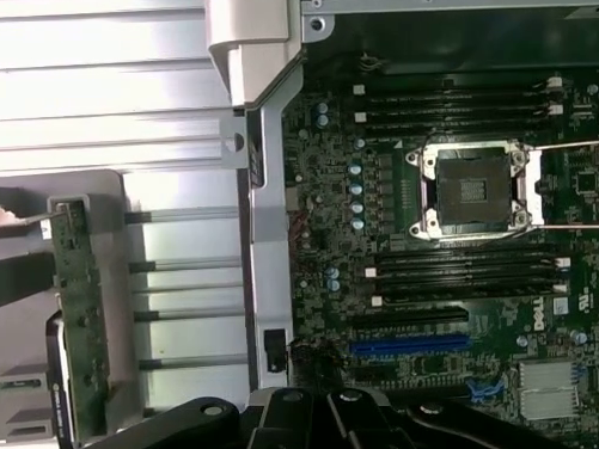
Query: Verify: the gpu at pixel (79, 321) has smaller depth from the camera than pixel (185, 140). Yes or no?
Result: Yes.
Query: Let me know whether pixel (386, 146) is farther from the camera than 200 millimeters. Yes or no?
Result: Yes.
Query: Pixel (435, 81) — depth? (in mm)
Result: Looks like 357 millimeters.
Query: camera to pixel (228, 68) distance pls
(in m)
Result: It's roughly 0.235 meters from the lens.
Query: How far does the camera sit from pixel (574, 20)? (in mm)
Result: Pixel (574, 20) sits about 252 millimeters away.
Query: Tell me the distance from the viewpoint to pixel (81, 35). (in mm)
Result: The camera is 364 millimeters from pixel (81, 35).
